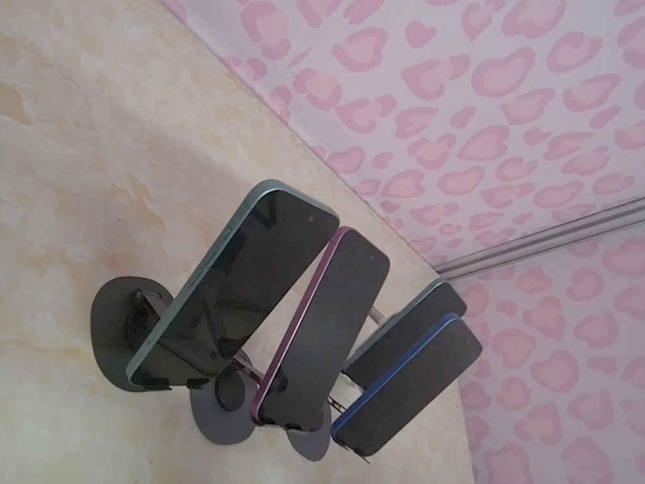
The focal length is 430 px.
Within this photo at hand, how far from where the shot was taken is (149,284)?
0.326 m

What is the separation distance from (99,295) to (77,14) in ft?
0.772

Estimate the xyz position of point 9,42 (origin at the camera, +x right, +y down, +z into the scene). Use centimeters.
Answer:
(-22.9, -13.7, 29.1)

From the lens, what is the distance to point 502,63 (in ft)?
2.042

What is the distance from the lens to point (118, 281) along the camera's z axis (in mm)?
303

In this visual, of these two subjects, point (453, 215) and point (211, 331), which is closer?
point (211, 331)

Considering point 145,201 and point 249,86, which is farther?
point 249,86

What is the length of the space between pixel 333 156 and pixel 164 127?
1.176 ft

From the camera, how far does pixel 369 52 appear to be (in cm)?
58.3

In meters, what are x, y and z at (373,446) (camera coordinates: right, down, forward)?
(0.045, 0.181, 0.410)

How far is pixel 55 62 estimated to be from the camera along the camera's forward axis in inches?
12.59

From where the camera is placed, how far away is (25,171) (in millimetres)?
269

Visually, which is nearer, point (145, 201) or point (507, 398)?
point (145, 201)

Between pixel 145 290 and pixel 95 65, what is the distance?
19.2 cm

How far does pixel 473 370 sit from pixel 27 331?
2.821 feet

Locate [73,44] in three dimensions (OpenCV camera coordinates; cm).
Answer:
(-20.8, -15.4, 34.1)

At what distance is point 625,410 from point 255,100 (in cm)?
74.2

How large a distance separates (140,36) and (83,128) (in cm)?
14.0

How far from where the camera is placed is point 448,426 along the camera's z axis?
762 mm

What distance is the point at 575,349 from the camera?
852 mm

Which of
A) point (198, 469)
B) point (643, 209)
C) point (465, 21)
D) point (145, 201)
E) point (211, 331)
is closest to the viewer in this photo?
point (211, 331)

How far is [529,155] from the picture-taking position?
2.507 ft

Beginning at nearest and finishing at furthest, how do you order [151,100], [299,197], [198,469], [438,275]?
[299,197] < [198,469] < [151,100] < [438,275]
